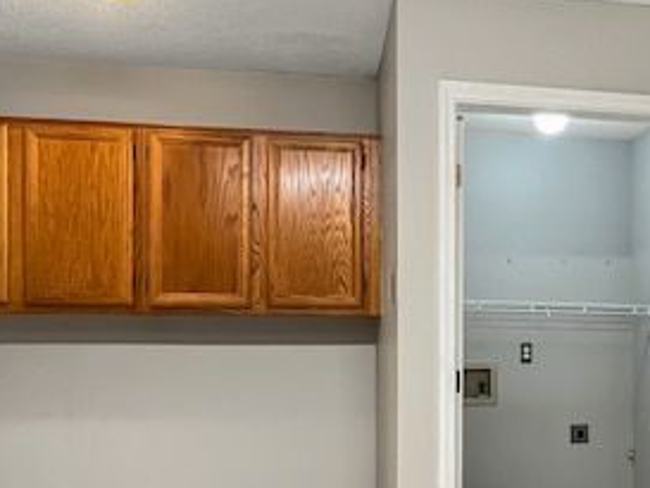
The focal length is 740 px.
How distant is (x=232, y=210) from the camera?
338cm

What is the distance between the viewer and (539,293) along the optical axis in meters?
4.60

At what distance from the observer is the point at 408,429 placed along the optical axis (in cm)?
256

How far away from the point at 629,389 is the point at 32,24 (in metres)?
3.73

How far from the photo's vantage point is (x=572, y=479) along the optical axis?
4414 millimetres

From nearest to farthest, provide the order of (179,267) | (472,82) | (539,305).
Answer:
1. (472,82)
2. (179,267)
3. (539,305)

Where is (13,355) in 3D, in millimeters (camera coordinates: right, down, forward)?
(-1360, 530, 3612)

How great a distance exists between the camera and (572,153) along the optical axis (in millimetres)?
4731

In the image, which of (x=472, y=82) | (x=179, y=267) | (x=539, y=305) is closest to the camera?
(x=472, y=82)

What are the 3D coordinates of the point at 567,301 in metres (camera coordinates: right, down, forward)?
(1.56, 0.36, 4.59)

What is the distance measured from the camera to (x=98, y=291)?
333cm

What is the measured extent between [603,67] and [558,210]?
204 cm

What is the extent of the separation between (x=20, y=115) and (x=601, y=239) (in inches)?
128

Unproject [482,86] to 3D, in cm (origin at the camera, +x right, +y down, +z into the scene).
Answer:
(57, -55, 270)

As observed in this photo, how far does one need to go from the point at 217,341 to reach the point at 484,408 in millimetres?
1821

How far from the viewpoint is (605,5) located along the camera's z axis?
279cm

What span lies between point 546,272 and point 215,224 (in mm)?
2248

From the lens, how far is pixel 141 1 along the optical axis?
3.14 m

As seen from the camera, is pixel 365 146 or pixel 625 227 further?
pixel 625 227

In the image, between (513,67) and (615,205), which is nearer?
(513,67)

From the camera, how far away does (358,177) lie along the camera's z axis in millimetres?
3398

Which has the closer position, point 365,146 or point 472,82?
point 472,82

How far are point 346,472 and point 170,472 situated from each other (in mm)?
812
